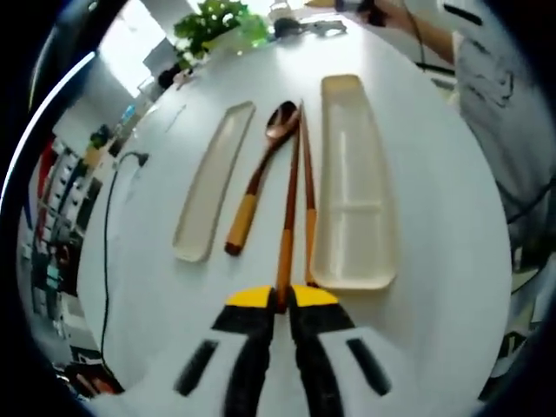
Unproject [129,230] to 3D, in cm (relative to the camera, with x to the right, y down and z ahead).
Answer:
(-27.8, 4.3, 23.7)

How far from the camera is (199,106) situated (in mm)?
350

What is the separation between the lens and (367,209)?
12.6 cm

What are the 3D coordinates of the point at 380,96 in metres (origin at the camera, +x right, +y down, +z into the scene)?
(0.124, -0.140, 0.176)

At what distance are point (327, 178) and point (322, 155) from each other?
0.02 meters

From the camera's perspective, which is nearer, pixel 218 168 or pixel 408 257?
pixel 408 257

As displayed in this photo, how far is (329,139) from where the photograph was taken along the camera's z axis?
16.7 cm

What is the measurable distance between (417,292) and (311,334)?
0.08 meters

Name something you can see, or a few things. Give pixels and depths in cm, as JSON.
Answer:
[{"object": "glossy dark wooden spoon", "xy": [247, 212], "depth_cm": 15.4}, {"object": "smooth white table", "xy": [434, 217], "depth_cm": 10.3}, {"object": "case", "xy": [352, 188], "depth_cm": 13.7}]

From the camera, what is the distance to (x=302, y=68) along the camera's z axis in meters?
0.27

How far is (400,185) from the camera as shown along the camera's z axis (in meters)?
0.12

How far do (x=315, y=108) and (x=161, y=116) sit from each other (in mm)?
592

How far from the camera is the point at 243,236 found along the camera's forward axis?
0.15 meters

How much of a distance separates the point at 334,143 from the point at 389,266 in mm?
119

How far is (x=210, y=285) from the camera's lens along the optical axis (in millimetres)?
142

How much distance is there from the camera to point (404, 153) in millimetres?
135

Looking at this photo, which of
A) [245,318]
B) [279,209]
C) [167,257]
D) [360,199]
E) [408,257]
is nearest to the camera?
[245,318]

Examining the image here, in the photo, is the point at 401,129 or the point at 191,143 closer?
the point at 401,129
